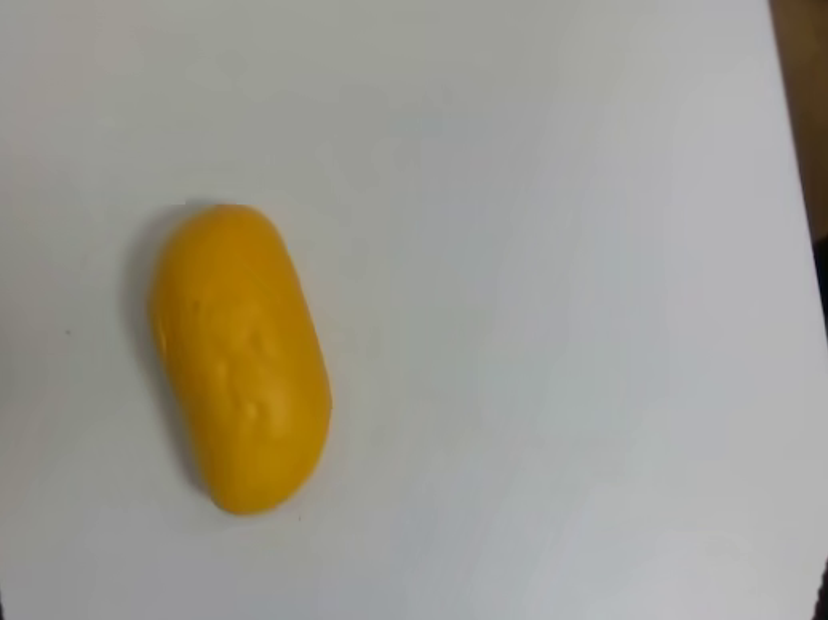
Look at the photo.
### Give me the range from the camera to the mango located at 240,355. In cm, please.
35.2

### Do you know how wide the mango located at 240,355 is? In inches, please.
2.3

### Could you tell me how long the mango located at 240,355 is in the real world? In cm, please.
11.4

